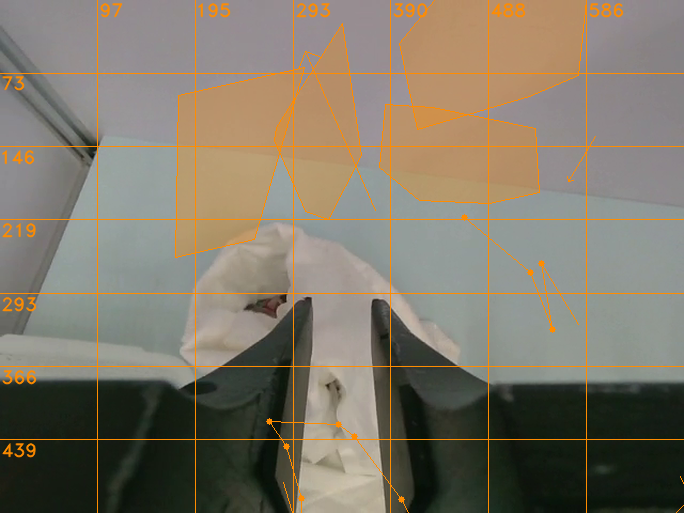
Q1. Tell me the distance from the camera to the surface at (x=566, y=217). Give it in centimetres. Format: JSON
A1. {"estimate_cm": 58.7}

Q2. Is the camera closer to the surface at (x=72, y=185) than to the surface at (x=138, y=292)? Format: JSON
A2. {"estimate": false}

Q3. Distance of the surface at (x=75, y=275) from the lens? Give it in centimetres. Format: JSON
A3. {"estimate_cm": 54.4}

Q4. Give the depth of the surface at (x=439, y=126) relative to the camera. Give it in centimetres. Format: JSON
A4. {"estimate_cm": 50.9}

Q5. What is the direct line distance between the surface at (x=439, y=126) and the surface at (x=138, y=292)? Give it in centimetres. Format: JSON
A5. {"estimate_cm": 43.8}

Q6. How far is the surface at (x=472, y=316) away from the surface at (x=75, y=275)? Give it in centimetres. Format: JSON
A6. {"estimate_cm": 52.4}

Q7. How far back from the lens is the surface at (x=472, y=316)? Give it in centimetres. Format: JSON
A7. {"estimate_cm": 53.4}

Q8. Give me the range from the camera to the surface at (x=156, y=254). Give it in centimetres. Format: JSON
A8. {"estimate_cm": 55.7}

